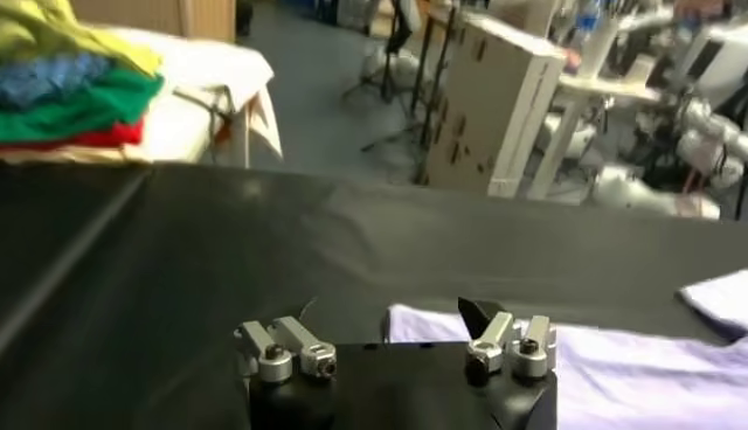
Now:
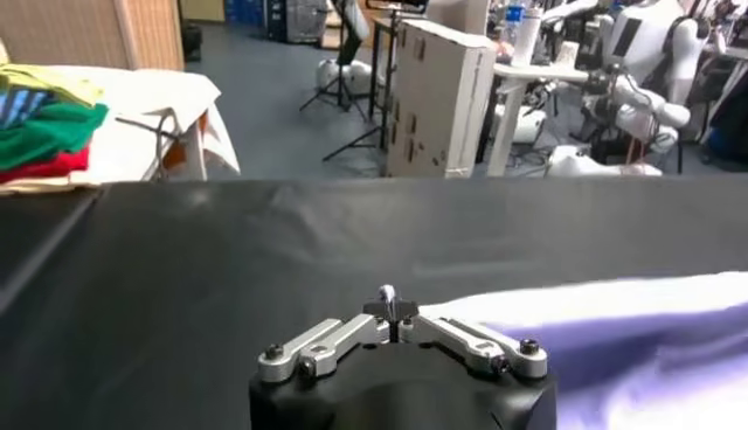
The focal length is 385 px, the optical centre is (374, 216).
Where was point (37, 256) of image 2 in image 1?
[86, 234]
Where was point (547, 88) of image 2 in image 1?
[606, 104]
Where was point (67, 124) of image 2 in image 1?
[125, 93]
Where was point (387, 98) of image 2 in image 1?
[434, 96]
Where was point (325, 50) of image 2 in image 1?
[373, 38]
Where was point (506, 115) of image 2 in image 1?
[561, 128]
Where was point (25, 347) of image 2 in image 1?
[66, 339]
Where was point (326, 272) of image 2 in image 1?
[384, 293]
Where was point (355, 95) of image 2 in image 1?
[399, 87]
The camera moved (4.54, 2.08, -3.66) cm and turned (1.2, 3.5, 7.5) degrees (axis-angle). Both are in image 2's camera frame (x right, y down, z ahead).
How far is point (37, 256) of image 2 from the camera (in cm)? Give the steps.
Same point in image 1: (86, 234)
Lens distortion: small
With the camera's turn undone = (86, 234) rotated by (-1.2, -3.5, -7.5) degrees = (53, 284)
Disparity in y = 284 - 256 = 28 px
Pixels from centre = 284 - 216 = 68 px
Depth = (focal length × move down - pixels from centre × move ahead) / disparity = (385 × 2.08 - 68 × (-3.66)) / 28 = (800.8 - (-248.88)) / 28 = 1049.68 / 28 = 37.5 cm
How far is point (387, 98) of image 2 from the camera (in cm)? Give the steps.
Same point in image 1: (434, 96)
Lens distortion: small
With the camera's turn undone = (434, 96) rotated by (-1.2, -3.5, -7.5) degrees = (394, 100)
Disparity in x = 394 - 387 = 7 px, too small to triangulate
Estimated depth ≈ 225.1 cm
